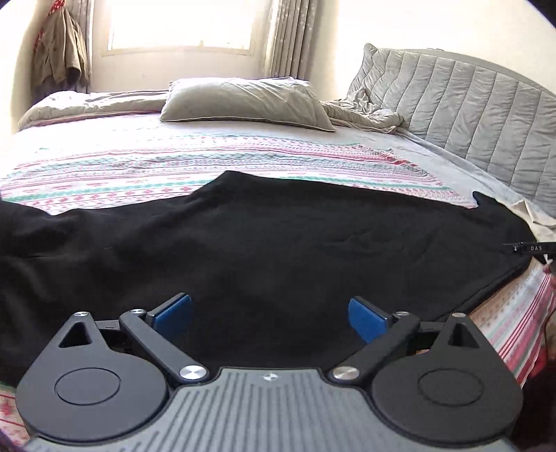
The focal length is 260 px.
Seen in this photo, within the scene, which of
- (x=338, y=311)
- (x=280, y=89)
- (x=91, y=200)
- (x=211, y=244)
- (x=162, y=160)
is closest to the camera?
(x=338, y=311)

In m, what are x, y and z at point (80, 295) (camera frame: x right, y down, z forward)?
(-0.146, 0.044, 0.157)

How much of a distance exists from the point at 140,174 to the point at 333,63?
92.50 inches

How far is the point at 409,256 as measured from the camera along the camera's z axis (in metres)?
0.288

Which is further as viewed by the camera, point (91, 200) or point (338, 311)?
point (91, 200)

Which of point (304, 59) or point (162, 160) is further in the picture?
point (304, 59)

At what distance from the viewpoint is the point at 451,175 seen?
2.657 feet

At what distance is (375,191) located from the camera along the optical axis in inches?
16.23

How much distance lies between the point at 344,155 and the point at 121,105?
899 millimetres

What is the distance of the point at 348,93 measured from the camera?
1624 millimetres

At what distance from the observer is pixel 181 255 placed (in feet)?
0.731

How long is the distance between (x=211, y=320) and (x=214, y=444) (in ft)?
0.488

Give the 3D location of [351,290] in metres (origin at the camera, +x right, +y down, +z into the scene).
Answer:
(0.074, 0.049, 0.227)

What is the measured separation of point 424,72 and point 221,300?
5.485ft

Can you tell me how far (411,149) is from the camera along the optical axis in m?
1.037

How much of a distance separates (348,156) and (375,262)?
493 mm

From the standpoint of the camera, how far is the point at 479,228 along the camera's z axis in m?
0.422

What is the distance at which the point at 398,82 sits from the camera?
4.216ft

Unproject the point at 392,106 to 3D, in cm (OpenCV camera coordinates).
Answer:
(75.8, -81.2, 133.3)

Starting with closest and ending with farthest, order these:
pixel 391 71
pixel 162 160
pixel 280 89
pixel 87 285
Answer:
1. pixel 87 285
2. pixel 162 160
3. pixel 280 89
4. pixel 391 71

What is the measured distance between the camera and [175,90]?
81.8 cm

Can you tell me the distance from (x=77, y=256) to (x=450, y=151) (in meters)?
1.446

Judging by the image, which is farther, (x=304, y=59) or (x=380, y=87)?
(x=304, y=59)
